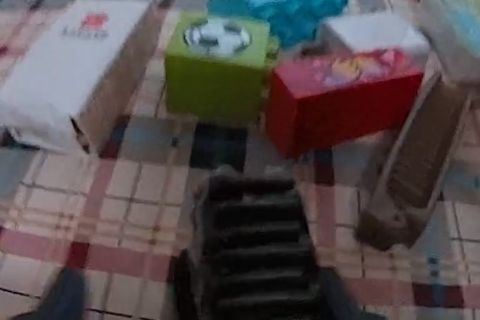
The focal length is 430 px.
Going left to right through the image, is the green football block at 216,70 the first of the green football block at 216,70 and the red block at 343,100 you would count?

Yes

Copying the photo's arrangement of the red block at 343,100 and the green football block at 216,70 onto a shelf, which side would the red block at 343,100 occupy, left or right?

Right

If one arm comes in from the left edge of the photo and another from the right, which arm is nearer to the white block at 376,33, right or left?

Right

